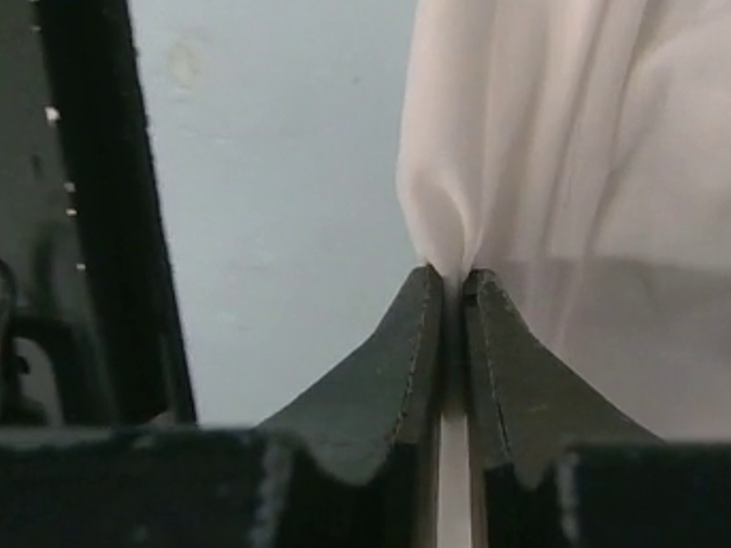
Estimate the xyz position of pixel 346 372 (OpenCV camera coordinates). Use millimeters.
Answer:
(-2, 11, 99)

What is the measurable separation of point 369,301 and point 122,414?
4.46 inches

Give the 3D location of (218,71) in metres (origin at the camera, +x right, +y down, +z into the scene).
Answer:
(-0.034, -0.048, 0.198)

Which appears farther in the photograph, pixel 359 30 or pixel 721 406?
pixel 359 30

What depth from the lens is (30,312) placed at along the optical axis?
27.5 cm

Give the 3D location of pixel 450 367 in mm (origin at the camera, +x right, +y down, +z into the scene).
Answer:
(14, 14, 131)

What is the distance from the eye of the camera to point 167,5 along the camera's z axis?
0.202 meters

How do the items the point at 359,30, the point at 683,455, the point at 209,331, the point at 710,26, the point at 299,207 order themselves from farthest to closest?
the point at 209,331 > the point at 299,207 > the point at 359,30 > the point at 710,26 > the point at 683,455

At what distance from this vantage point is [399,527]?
63mm

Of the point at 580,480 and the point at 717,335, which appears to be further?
the point at 717,335

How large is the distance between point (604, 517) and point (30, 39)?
0.773 feet

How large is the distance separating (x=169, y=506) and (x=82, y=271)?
23.1cm

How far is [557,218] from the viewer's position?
0.145m

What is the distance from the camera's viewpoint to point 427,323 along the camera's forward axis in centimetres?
11.6

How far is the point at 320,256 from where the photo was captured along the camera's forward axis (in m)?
0.198

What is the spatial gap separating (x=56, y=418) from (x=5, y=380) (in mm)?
28

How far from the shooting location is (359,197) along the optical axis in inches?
7.28

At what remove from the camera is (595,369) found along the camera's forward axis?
15.7cm

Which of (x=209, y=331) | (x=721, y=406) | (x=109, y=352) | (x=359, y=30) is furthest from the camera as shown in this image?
(x=109, y=352)

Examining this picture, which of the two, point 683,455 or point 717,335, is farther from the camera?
point 717,335

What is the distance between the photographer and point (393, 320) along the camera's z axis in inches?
4.66

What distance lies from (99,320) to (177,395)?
3.6cm

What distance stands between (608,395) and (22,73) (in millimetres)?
182
